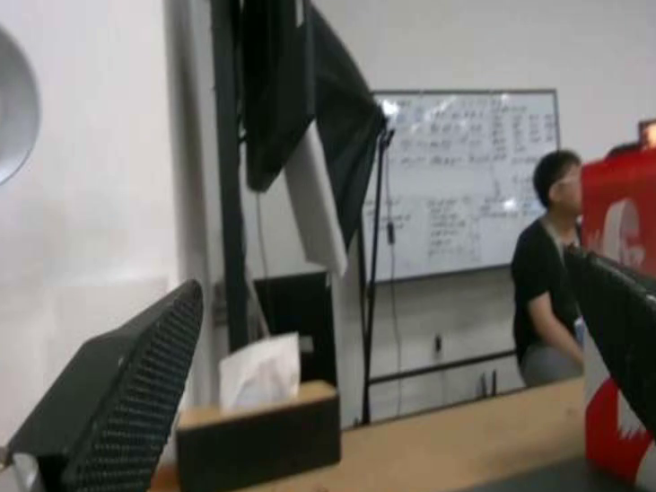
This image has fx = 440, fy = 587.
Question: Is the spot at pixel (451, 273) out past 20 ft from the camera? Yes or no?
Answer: no

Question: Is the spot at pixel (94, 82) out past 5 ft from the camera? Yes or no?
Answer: no

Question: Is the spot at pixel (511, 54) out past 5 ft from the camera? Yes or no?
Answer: yes

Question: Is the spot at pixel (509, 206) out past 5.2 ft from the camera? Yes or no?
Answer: yes

